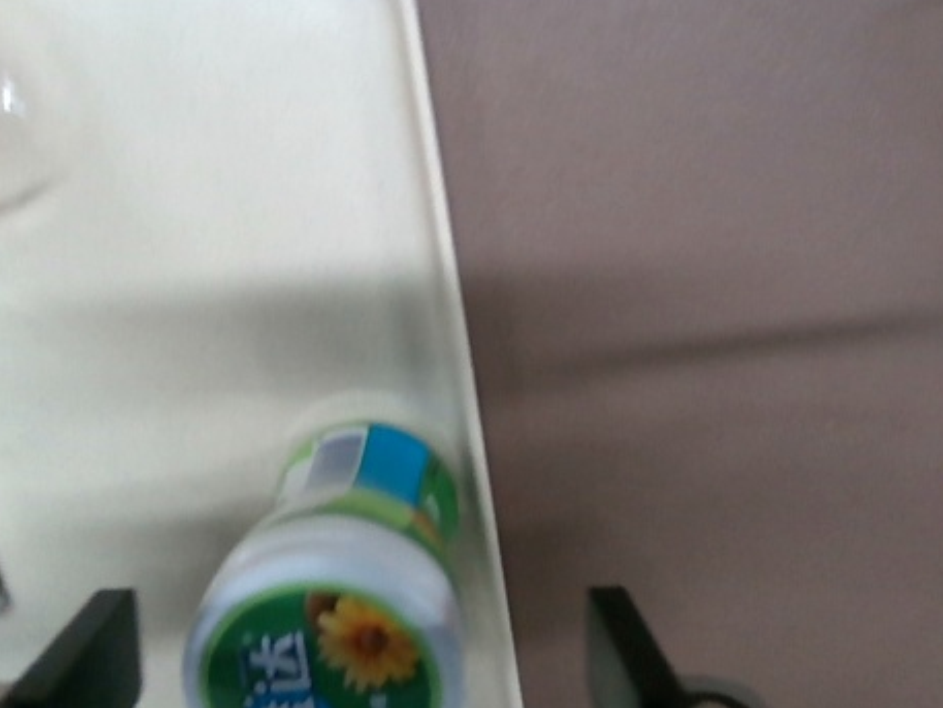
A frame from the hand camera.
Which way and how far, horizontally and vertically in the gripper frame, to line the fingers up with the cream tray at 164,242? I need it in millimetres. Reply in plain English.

The alignment correction needed for the cream tray at 164,242 in the gripper frame is 60 mm left and 67 mm up.

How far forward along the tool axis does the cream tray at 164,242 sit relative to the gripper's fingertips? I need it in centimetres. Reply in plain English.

For the fingertips to be even with the cream tray at 164,242, the arm must advance 7 cm.

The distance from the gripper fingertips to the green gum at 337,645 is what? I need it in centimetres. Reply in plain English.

From the end effector fingertips to the green gum at 337,645 it is 1 cm.

